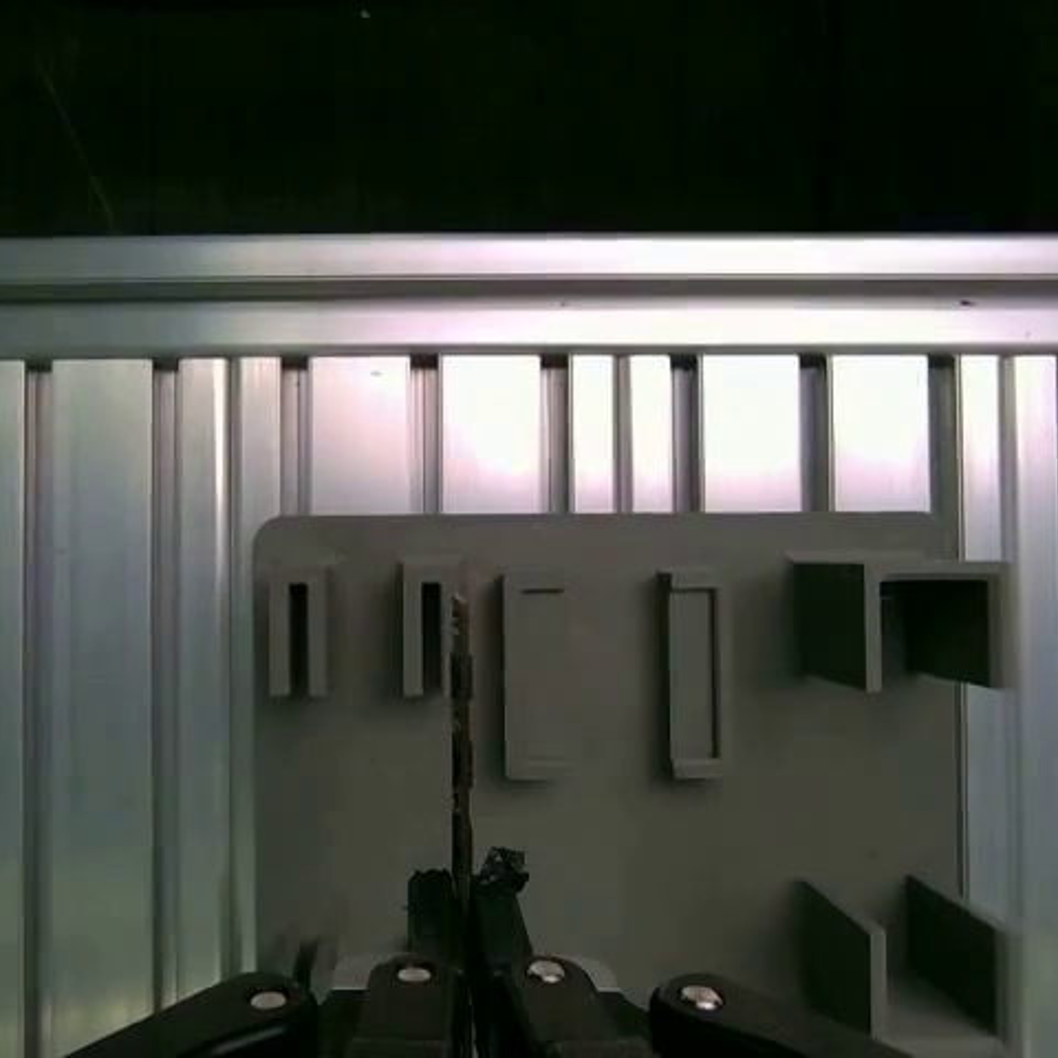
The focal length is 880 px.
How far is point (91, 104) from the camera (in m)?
1.01
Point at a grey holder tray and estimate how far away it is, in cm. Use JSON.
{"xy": [717, 695], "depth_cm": 24.5}
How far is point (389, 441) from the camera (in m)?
0.27
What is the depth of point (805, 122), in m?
1.01
